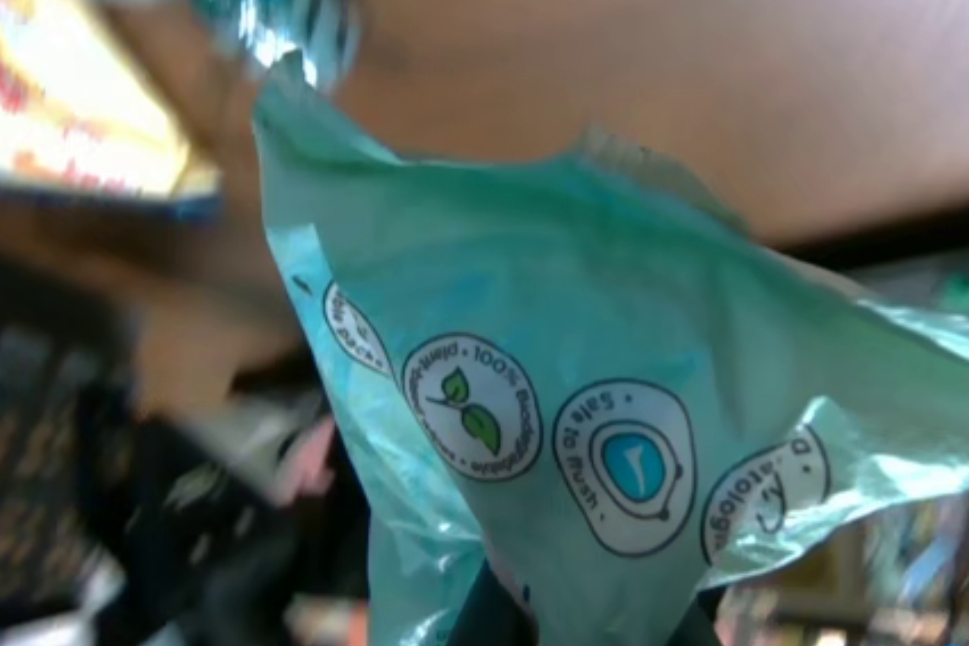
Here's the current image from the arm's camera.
[request] What's the horizontal offset of the teal packet at (635,401) from the tool tip in this view?
[reply] right: 8 mm
